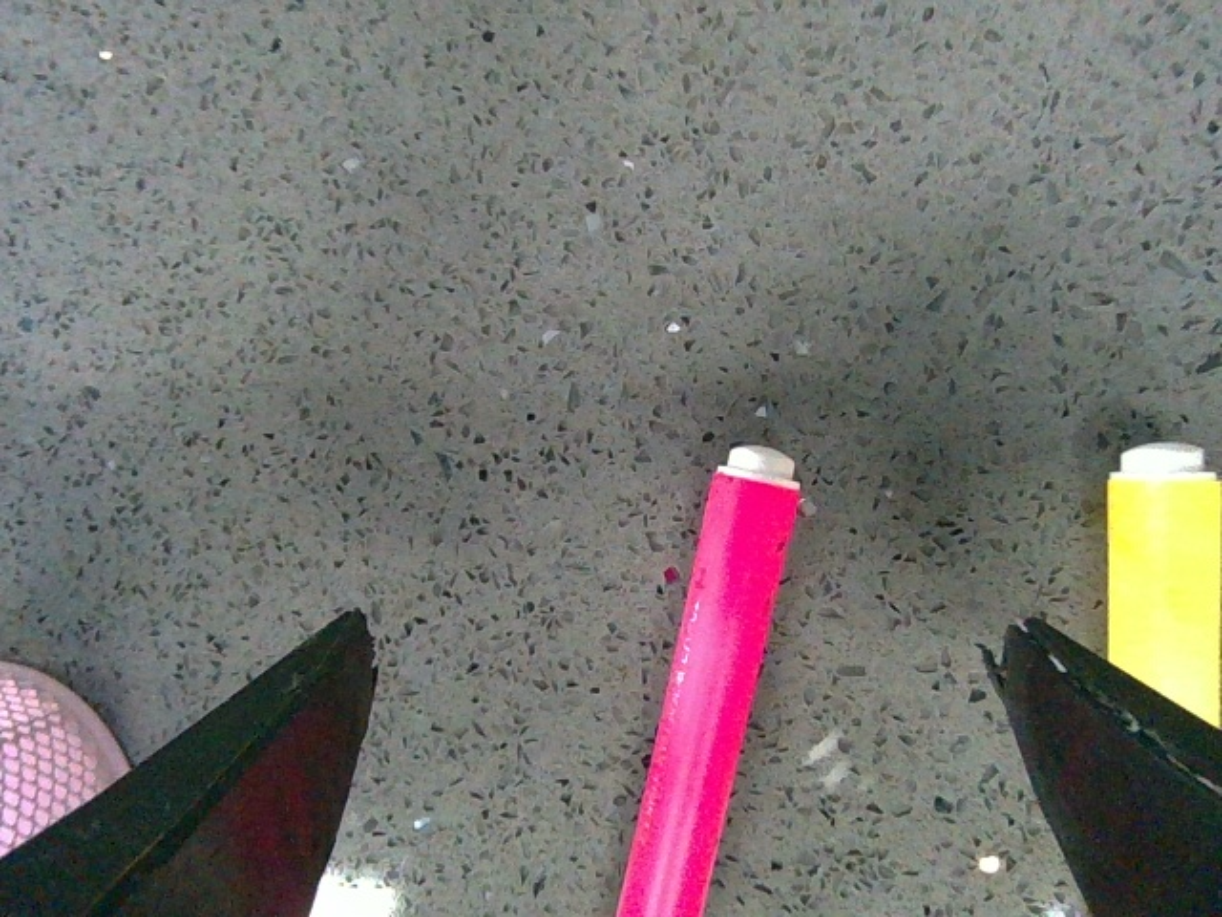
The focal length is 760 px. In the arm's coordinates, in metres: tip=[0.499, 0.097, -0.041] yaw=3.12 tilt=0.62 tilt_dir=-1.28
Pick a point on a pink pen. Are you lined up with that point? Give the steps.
Pink pen: at (753, 495)
Where the gripper would land if it went straight down: (696, 608)
Error right in the picture ~ 0.010 m
Error up in the picture ~ 0.019 m
Picture right, in the arm's axes = (cos(yaw), sin(yaw)) = (cos(3.12), sin(3.12)) = (-1.000, 0.022)
Picture up, in the arm's axes = (-sin(yaw), cos(yaw)) = (-0.022, -1.000)
Move = error right * picture right + error up * picture up = 0.010 * (-1.000, 0.022) + 0.019 * (-0.022, -1.000) = (-0.010, -0.019) m
Goal = tip + move = (0.499, 0.097) + (-0.010, -0.019) = (0.489, 0.078) m
Length of the move = sqrt((-0.010)**2 + (-0.019)**2) = 0.021 m
Lined up (within 0.02 m)? 0.021 >= 0.02, so no
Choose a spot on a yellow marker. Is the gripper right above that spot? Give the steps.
Yellow marker: at (1165, 501)
Where the gripper would land if it went straight down: (696, 608)
Error right in the picture ~ 0.074 m
Error up in the picture ~ 0.020 m
Picture right, in the arm's axes = (cos(yaw), sin(yaw)) = (cos(3.12), sin(3.12)) = (-1.000, 0.022)
Picture up, in the arm's axes = (-sin(yaw), cos(yaw)) = (-0.022, -1.000)
Move = error right * picture right + error up * picture up = 0.074 * (-1.000, 0.022) + 0.020 * (-0.022, -1.000) = (-0.074, -0.018) m
Goal = tip + move = (0.499, 0.097) + (-0.074, -0.018) = (0.425, 0.079) m
Length of the move = sqrt((-0.074)**2 + (-0.018)**2) = 0.076 m
Lined up (within 0.02 m)? 0.076 >= 0.02, so no
